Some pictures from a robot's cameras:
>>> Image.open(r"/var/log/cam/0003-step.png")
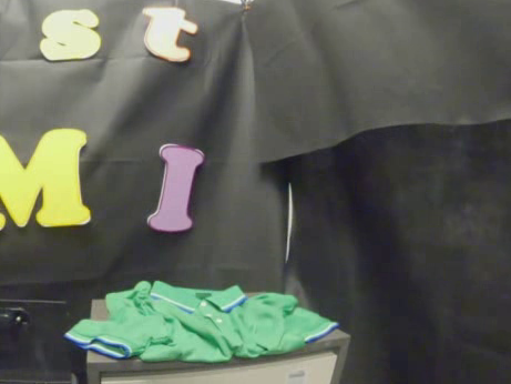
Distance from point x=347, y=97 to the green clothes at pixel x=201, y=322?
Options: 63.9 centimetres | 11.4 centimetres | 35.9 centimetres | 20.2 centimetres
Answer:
63.9 centimetres
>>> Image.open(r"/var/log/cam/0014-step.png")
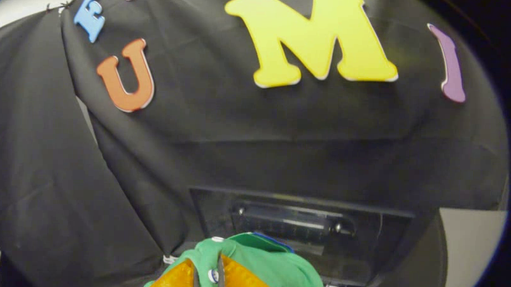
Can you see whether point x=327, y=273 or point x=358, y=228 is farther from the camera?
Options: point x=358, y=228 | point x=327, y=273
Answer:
point x=327, y=273
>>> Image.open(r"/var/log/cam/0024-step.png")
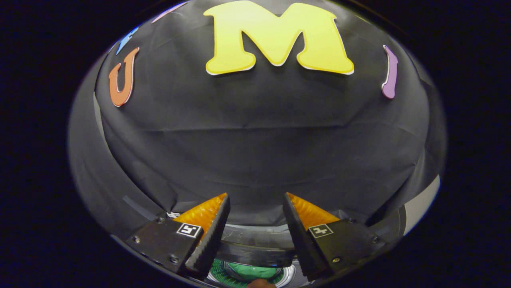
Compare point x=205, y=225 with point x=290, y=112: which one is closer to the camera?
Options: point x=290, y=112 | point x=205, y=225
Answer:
point x=205, y=225
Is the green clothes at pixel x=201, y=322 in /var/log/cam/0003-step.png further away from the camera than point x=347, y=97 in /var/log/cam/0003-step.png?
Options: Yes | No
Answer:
No
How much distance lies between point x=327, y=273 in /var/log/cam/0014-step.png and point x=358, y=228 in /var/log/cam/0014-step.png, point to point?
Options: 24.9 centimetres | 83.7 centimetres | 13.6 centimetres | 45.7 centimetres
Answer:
13.6 centimetres
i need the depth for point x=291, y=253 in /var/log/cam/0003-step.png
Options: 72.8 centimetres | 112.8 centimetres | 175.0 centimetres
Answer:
112.8 centimetres
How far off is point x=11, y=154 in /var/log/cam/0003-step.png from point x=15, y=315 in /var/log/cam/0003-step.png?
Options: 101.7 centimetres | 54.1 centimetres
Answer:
54.1 centimetres
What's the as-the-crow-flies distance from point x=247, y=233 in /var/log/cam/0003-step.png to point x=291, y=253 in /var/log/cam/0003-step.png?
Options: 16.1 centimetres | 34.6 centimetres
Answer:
16.1 centimetres
